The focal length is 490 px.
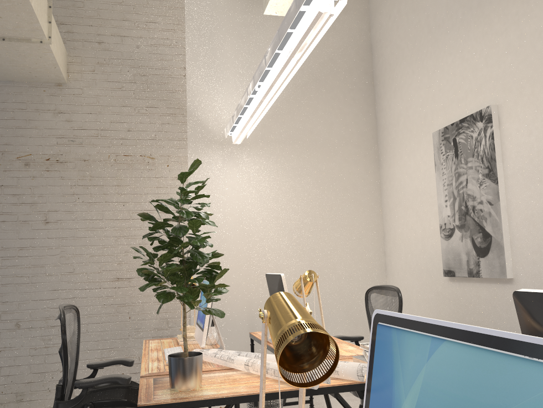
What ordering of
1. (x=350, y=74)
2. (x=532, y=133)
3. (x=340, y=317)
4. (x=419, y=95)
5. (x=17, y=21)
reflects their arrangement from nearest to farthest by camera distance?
(x=532, y=133) → (x=17, y=21) → (x=419, y=95) → (x=340, y=317) → (x=350, y=74)

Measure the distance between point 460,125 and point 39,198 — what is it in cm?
356

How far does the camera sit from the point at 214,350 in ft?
9.48

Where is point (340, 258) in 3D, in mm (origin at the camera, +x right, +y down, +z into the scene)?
(691, 545, 4899)

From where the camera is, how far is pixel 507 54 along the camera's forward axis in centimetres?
329

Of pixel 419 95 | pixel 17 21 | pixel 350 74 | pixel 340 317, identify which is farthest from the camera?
pixel 350 74

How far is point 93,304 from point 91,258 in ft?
1.32

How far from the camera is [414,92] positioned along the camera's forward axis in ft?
14.6

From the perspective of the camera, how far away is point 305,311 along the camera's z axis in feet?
3.46

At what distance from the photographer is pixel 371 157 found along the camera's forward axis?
5120 millimetres

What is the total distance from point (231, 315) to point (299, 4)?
308cm

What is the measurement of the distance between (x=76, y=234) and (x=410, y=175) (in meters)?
3.06

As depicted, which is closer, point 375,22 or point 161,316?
point 161,316

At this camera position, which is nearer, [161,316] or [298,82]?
[161,316]

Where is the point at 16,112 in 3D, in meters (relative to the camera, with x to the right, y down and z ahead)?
(-2.26, -0.81, 4.35)

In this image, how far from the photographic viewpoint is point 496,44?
11.1 feet

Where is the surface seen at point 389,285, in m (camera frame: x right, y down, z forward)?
(0.91, 0.63, 3.76)

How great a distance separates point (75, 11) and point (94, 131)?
1150 millimetres

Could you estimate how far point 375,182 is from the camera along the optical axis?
16.7 ft

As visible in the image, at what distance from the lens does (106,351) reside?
14.0 feet

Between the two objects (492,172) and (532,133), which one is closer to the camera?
(532,133)

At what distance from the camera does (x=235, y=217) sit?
4697 mm

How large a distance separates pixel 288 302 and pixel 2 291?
12.7 feet
